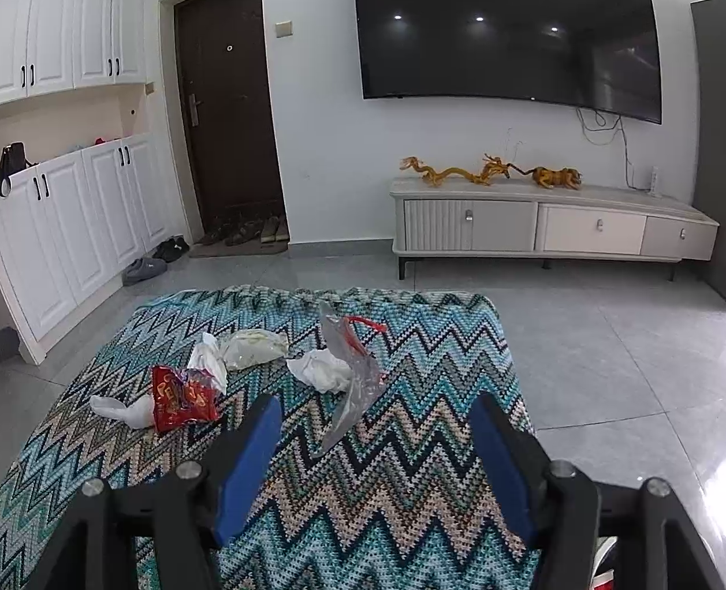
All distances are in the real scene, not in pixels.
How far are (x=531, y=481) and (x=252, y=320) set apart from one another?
47.8 cm

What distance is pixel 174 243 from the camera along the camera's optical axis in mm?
2295

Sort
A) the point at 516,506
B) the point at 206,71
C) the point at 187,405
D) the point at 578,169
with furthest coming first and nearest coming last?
the point at 206,71 > the point at 578,169 > the point at 187,405 > the point at 516,506

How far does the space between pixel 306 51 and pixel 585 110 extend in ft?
4.592

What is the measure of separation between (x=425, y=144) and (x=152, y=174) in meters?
1.918

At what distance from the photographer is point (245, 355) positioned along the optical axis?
401 mm

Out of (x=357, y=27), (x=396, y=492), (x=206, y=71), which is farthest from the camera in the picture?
(x=206, y=71)

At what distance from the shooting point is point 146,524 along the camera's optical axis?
0.189ft

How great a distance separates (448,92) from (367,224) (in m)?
0.778

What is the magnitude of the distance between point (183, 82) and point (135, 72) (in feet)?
1.396

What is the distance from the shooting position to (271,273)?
181.7 centimetres

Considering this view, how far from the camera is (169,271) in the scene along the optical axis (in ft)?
6.718

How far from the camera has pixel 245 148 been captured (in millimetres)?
2286

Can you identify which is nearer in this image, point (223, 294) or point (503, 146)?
point (223, 294)

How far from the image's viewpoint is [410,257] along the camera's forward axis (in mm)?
1590

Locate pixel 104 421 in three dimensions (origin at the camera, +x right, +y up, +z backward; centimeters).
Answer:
(-31.6, -14.9, -32.5)

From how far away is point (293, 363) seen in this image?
0.374 metres

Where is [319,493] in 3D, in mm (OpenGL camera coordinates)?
(-37, -161, -256)

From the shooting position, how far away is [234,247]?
2216 millimetres

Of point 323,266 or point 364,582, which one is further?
point 323,266

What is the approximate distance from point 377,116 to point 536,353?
123.4 cm

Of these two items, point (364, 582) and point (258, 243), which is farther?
point (258, 243)

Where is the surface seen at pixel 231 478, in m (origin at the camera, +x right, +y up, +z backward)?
(-0.031, -0.043, -0.071)
